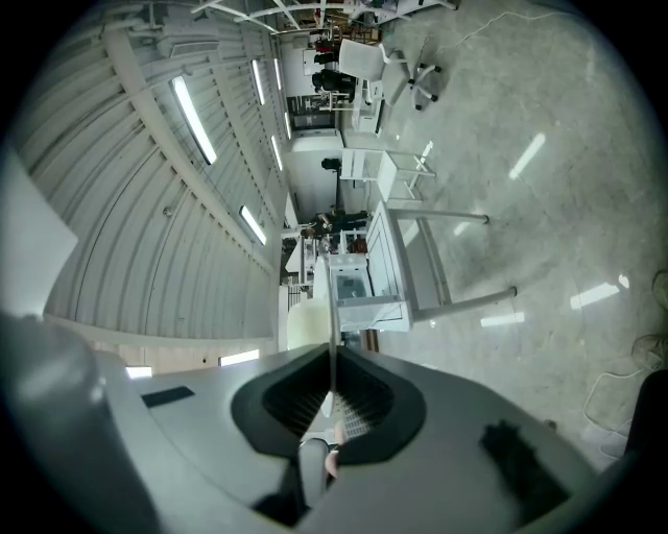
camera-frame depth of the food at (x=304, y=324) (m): 0.13
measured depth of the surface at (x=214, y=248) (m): 2.12
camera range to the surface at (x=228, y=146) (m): 2.24
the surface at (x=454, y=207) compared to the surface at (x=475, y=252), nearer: surface at (x=475, y=252)
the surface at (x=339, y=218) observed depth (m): 3.07
